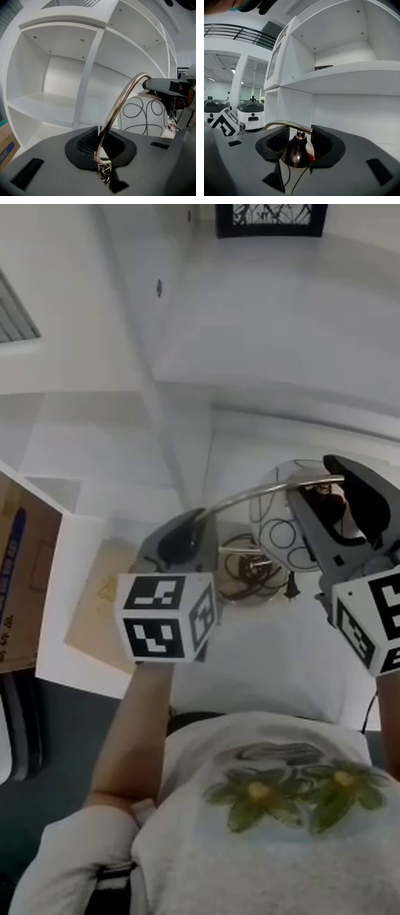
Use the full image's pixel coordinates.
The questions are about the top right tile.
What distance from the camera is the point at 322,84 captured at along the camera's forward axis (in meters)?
0.143

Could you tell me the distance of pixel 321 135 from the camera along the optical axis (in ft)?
0.217

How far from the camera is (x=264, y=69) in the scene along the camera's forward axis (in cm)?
213.8

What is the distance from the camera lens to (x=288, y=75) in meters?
0.235

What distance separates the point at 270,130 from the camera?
0.228 ft

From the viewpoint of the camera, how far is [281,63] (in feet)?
0.682

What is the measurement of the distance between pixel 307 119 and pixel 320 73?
0.976 ft

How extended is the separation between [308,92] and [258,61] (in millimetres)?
2187

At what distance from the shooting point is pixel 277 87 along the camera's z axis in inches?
9.12

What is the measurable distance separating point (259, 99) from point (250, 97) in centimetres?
86.9

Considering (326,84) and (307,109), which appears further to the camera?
(307,109)

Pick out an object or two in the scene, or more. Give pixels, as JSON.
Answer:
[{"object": "dark cap", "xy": [293, 151]}]

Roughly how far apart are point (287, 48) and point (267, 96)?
0.346 m

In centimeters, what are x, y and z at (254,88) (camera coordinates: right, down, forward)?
(-458.3, -88.6, 455.3)

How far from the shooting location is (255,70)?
209.9 cm

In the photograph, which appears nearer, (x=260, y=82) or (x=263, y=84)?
(x=260, y=82)

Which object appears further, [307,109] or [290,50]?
[307,109]

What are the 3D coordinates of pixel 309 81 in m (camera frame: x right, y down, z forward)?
(0.018, -0.038, 0.132)
